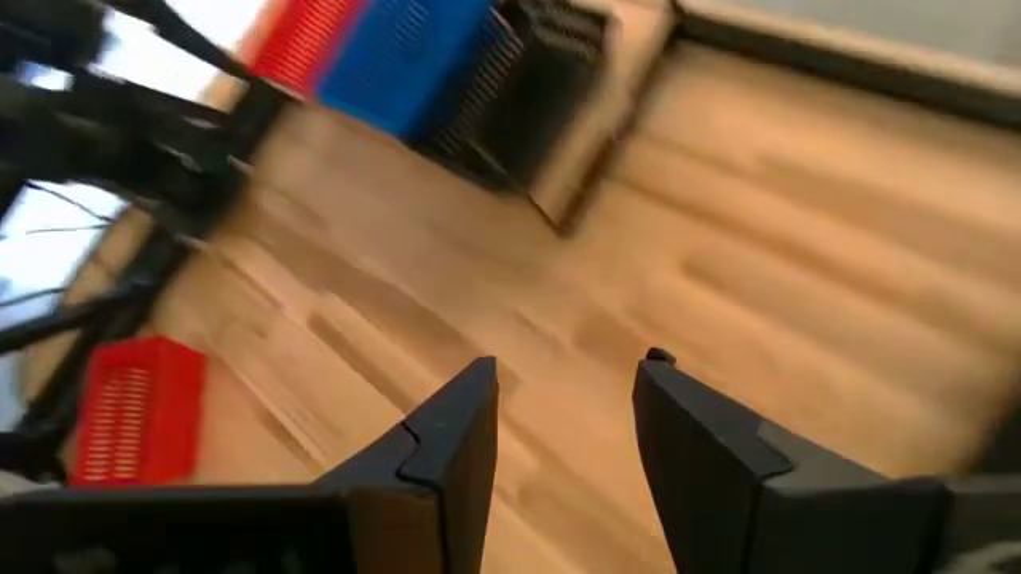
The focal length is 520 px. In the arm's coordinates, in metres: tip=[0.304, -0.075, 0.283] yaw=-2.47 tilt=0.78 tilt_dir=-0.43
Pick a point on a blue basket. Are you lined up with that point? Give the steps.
Blue basket: at (412, 42)
Going straight down, the gripper lands at: (709, 435)
Error right in the image: about -0.194 m
Error up in the image: about 0.322 m
Image right, in the arm's axes = (cos(yaw), sin(yaw)) = (cos(-2.47), sin(-2.47)) = (-0.783, -0.622)
Image up, in the arm's axes = (-sin(yaw), cos(yaw)) = (0.622, -0.783)
Move = error right * image right + error up * image up = -0.194 * (-0.783, -0.622) + 0.322 * (0.622, -0.783) = (0.352, -0.131) m
New position = tip + move = (0.304, -0.075) + (0.352, -0.131) = (0.656, -0.206) m
Distance to move = sqrt(0.352^2 + (-0.131)^2) = 0.376 m
Lined up (within 0.02 m)? 0.376 >= 0.02, so no
